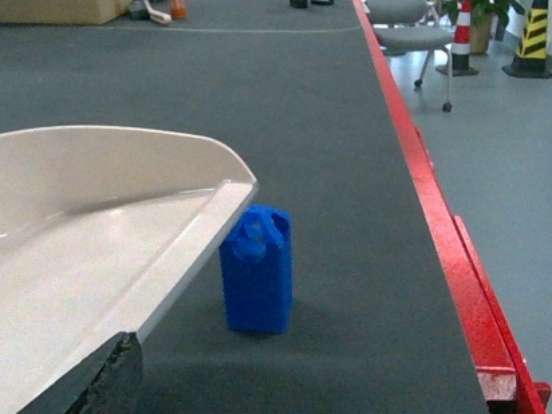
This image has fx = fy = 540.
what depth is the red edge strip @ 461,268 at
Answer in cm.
48.2 centimetres or so.

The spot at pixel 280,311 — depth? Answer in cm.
The depth is 39.9 centimetres.

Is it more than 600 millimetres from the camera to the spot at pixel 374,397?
No

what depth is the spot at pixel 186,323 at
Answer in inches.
16.7 inches from the camera.

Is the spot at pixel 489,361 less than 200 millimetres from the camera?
No

